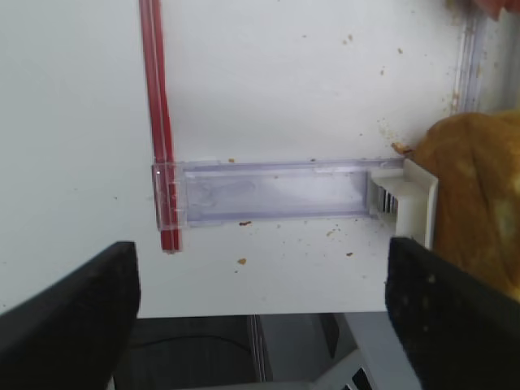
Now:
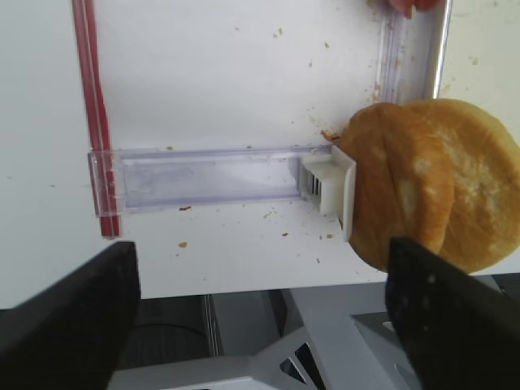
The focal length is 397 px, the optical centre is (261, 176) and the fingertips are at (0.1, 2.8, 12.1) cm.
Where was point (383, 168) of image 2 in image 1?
[472, 186]
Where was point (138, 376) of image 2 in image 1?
out of view
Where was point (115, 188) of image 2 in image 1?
[177, 201]
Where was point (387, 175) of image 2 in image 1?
[477, 194]
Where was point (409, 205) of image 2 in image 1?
[507, 229]
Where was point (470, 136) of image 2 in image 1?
out of view
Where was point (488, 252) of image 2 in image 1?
out of view
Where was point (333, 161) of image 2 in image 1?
[406, 176]
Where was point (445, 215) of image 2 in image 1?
out of view
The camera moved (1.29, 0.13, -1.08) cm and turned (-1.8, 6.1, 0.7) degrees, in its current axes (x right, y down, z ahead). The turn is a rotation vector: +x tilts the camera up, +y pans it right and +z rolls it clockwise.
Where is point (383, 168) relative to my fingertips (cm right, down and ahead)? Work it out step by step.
Same point in image 1: (472, 186)
Lens distortion: small
Corrected for the turn = (472, 186) rotated by (1.8, -6.1, -0.7) degrees = (421, 171)
Shift in x = 421 - 383 = 38 px
Pixels from centre = 421 - 261 = 160 px
Depth = (focal length · move right - pixels from centre · move ahead) / shift = (397 · 1.29 - 160 · (-1.08)) / 38 = (512.13 - (-172.8)) / 38 = 684.93 / 38 = 18.0 cm
Right of the camera = (x - centre x) · depth / focal length = (383 - 261) · 18.0 / 397 = 5.5 cm
Down from the camera = (y - centre y) · depth / focal length = (168 - 176) · 18.0 / 397 = -0.4 cm
Offset = (right, down, depth) - fingertips = (5.5, -0.4, 18.0) - (0.1, 2.8, 12.1) = (5.4, -3.2, 5.9) cm
If I closed now, would that point be between the fingertips? no
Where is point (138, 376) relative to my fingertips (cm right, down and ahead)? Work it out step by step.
Same point in image 1: out of view, so can't triangulate
Depth ≈ 25.4 cm
Right of the camera ≈ -7.7 cm
Down from the camera ≈ 12.7 cm
Offset = (right, down, depth) - fingertips = (-7.7, 12.7, 25.4) - (0.1, 2.8, 12.1) = (-7.8, 9.9, 13.3) cm
If I closed now, would that point be between the fingertips? no
